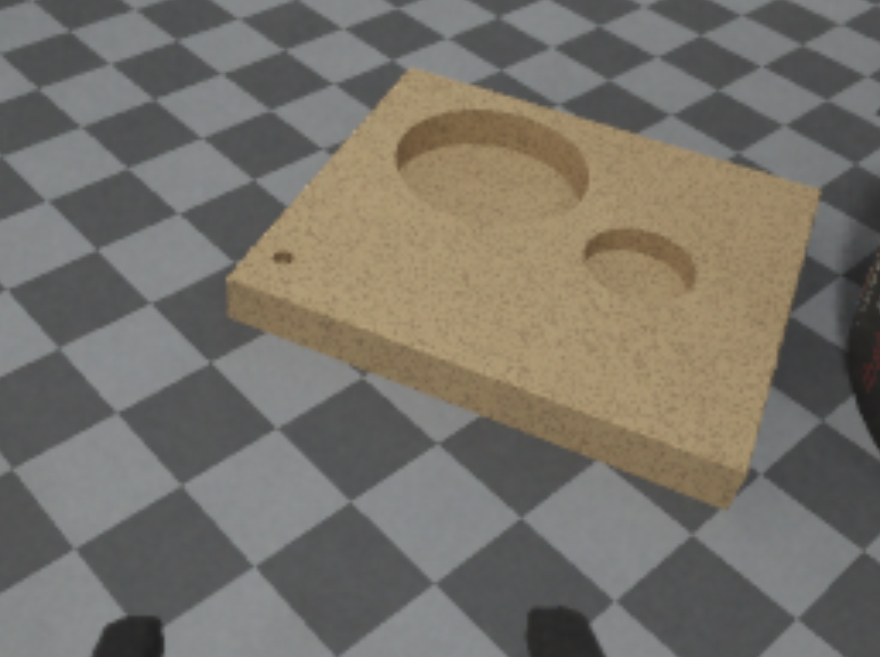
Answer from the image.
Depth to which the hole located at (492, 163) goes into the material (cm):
1.1
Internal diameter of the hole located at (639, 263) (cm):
2.5
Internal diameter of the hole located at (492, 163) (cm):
4.7
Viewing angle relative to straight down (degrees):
46
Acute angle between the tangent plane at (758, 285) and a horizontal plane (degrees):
0
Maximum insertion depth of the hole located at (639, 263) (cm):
0.7
